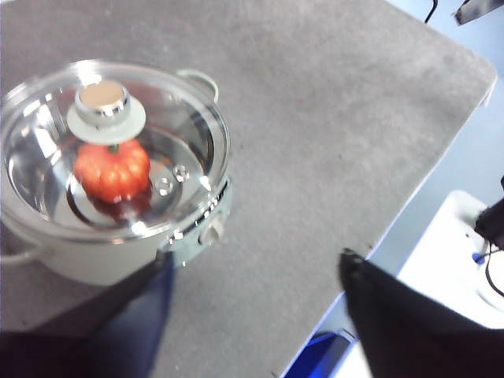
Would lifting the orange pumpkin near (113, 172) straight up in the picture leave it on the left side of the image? yes
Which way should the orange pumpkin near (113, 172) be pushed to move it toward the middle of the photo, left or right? right
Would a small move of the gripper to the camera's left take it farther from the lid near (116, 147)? no
